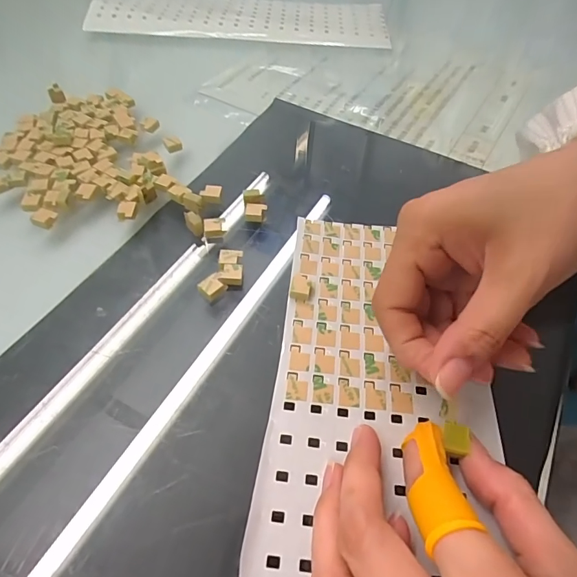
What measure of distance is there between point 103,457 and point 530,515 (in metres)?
1.00

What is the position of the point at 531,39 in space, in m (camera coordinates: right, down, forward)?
(0.466, -0.477, 0.796)

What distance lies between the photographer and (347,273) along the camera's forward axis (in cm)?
23.1

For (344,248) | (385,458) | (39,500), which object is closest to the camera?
(385,458)

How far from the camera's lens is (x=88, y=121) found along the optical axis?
296 mm

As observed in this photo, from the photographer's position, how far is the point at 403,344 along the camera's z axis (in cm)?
17.0

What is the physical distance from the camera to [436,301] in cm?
19.3

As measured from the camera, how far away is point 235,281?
0.22 m

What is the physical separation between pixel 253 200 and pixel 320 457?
0.499 ft

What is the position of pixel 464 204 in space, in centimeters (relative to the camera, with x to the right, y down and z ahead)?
(6.8, -3.2, 16.0)

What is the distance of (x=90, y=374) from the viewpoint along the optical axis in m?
0.86

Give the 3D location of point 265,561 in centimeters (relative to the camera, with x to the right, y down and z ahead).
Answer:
(-0.8, 9.9, 15.0)

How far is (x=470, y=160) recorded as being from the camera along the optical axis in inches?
11.87

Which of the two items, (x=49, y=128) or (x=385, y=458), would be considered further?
(x=49, y=128)

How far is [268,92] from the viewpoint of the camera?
1.130ft

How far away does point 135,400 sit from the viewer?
937 mm

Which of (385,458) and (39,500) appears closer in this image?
(385,458)

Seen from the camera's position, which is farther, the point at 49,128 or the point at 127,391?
the point at 127,391

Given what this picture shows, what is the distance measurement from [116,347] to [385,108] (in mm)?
750

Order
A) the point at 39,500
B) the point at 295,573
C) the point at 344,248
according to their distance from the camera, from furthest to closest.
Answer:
the point at 39,500, the point at 344,248, the point at 295,573

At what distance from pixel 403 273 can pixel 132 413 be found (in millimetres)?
910

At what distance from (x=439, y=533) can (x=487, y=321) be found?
73 millimetres

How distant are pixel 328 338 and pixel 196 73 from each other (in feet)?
1.01
